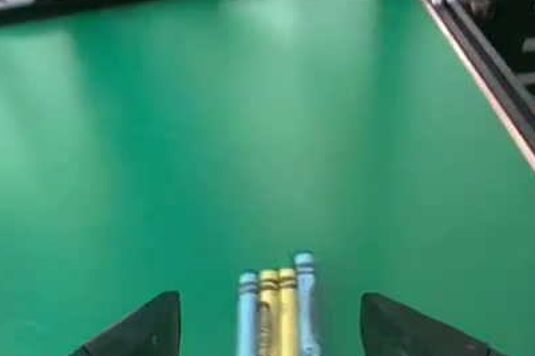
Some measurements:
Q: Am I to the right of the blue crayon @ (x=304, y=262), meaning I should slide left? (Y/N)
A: N.
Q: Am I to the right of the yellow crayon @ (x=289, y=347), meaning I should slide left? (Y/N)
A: N.
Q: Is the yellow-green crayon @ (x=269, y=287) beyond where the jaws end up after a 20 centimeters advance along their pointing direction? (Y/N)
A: N.
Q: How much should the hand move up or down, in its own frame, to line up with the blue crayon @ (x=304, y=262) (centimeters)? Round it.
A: The gripper should go 3 centimeters down.
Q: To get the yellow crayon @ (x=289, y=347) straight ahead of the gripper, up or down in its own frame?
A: Move down.
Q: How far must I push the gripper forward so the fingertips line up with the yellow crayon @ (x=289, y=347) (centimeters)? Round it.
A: Something like 6 centimeters.
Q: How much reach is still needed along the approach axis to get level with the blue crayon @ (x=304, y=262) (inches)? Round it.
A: Roughly 4 inches.
